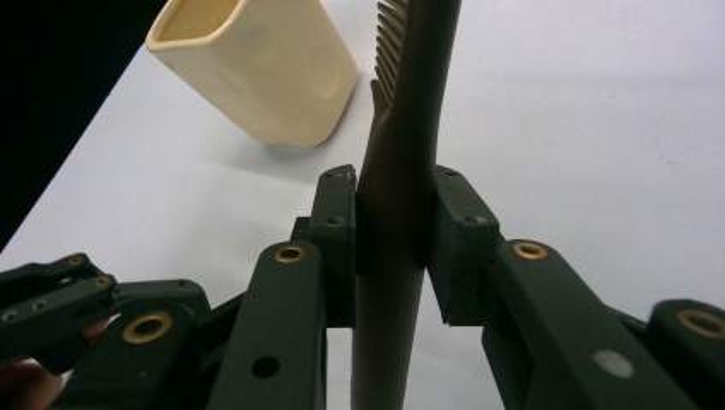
how far away is the spot at pixel (161,306) from the camera in this shot
In metres, please. -> ~0.066 metres.
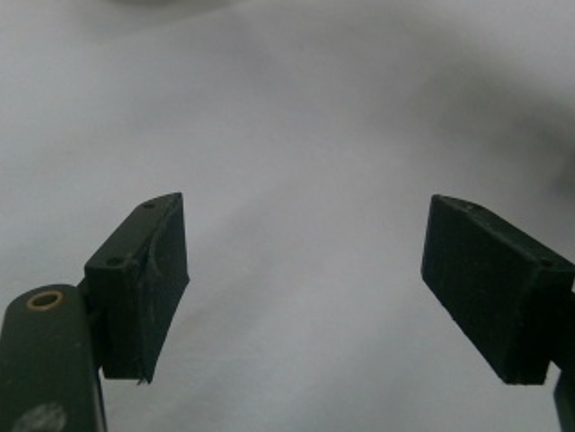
how far away is the spot at pixel (475,222) from the camera in this shot
In metres, please. -> ~0.089 metres.
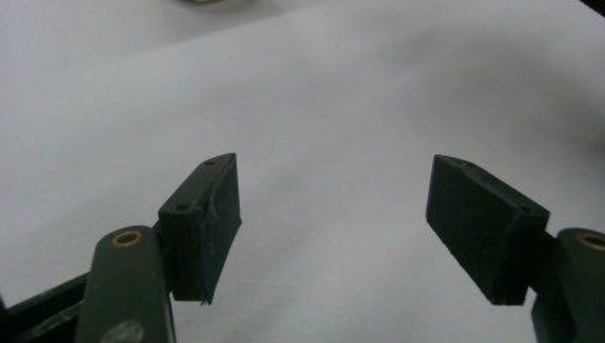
how far away is the spot at pixel (54,183) from the camera in this shot
In metres, please. -> ~0.146 metres.
